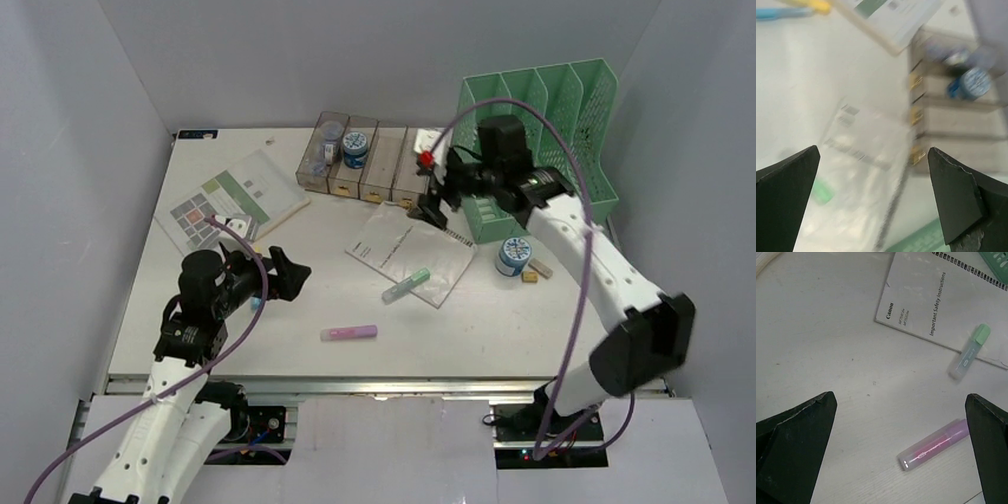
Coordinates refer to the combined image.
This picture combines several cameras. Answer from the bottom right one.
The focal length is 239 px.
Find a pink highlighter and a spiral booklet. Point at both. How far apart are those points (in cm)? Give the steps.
Pink highlighter: at (935, 444), depth ~ 32.8 cm
Spiral booklet: at (943, 302), depth ~ 42.3 cm
Gap across the image ~ 22.4 cm
Depth gap = 42.3 - 32.8 = 9.5 cm
Total distance = sqrt(gap across the image**2 + depth gap**2) = sqrt(22.4**2 + 9.5**2) = 24.3 cm
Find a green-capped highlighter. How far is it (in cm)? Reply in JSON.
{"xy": [969, 349], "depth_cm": 39.8}
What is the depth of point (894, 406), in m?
0.339
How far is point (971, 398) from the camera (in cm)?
13.9
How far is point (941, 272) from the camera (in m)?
0.435
